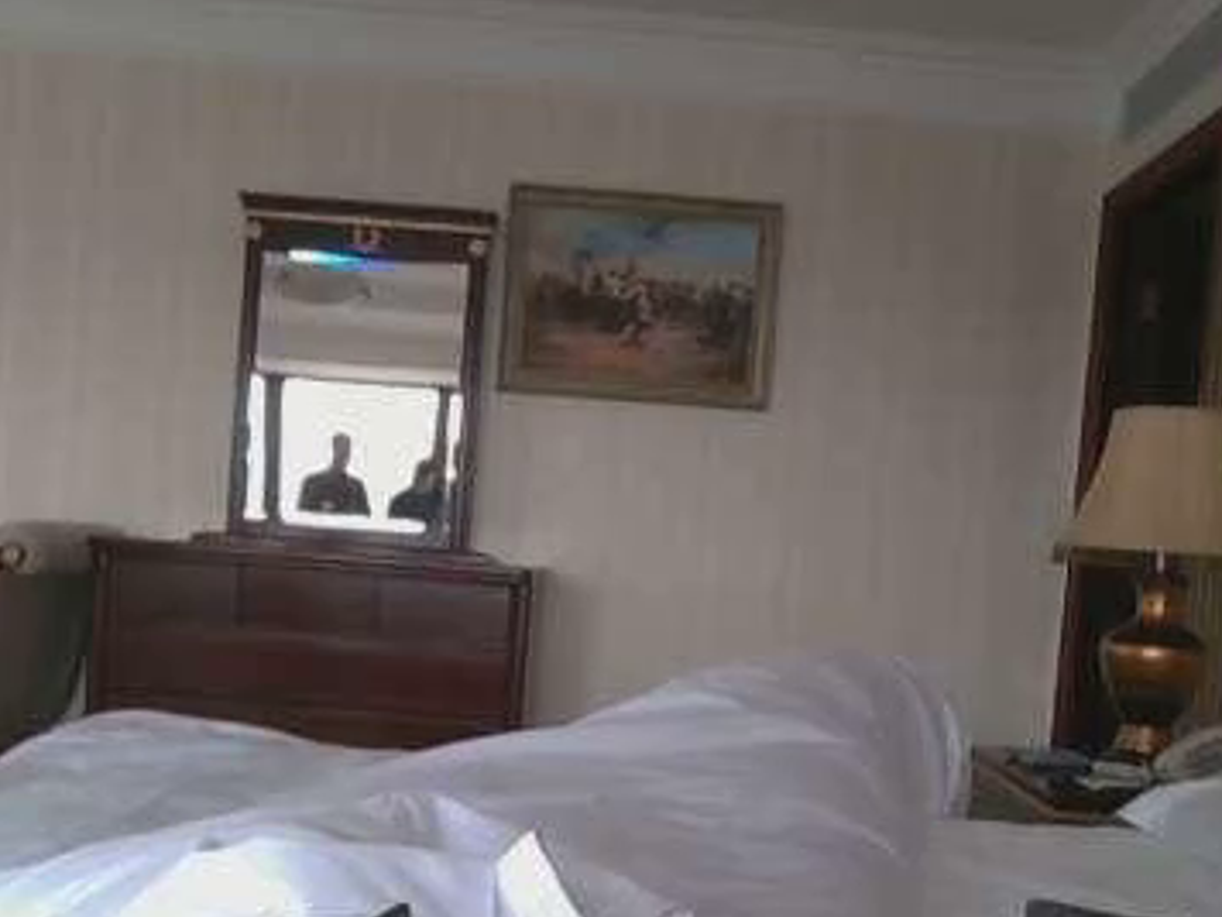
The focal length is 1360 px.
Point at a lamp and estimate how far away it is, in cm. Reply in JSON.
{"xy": [1165, 506], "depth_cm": 263.4}
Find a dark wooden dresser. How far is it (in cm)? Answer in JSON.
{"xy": [372, 650], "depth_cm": 354.6}
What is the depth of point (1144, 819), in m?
2.07
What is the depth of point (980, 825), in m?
2.07
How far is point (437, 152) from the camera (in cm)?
396.2
